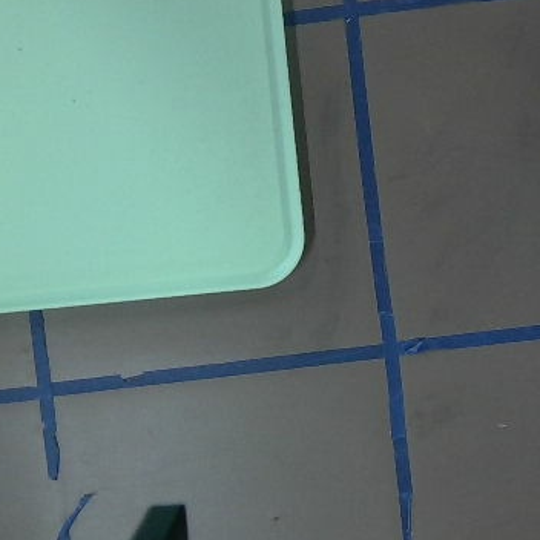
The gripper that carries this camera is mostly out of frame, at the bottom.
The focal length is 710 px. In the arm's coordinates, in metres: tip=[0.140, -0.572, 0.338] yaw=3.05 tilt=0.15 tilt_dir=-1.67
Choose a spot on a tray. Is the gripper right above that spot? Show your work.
Tray: pixel (72, 112)
Where the gripper would land: (368, 365)
Gap right in the image ≈ -0.201 m
Gap up in the image ≈ 0.181 m
Image right, in the arm's axes = (cos(yaw), sin(yaw)) = (cos(3.05), sin(3.05)) = (-0.996, 0.091)
Image up, in the arm's axes = (-sin(yaw), cos(yaw)) = (-0.091, -0.996)
Move = gap right × image right + gap up × image up = -0.201 × (-0.996, 0.091) + 0.181 × (-0.091, -0.996) = (0.184, -0.199) m
Target = tip + move = (0.140, -0.572) + (0.184, -0.199) = (0.324, -0.771) m
Length of the move = √(0.184² + (-0.199)²) = 0.271 m
Lined up (within 0.02 m)? 0.271 ≥ 0.02, so no
